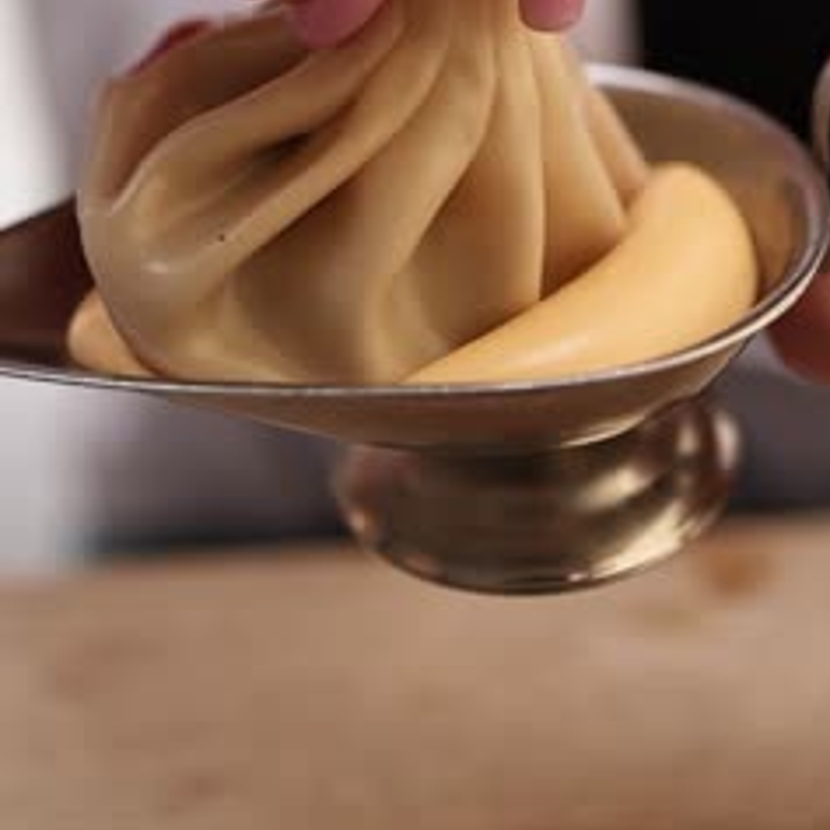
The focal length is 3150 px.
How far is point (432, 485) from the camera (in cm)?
37.0
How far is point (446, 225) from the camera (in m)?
0.36
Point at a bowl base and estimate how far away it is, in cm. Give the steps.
Location: (544, 506)
Edge pixels: (351, 530), (733, 481)
Size in pixels = √((733 - 351)² + (530 - 481)²) = 385 px
True size ≈ 4.5 cm
Distance = focal length × true size / size in pixels = 3150 × 4.5 / 385 = 36.8 cm
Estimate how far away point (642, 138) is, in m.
0.39
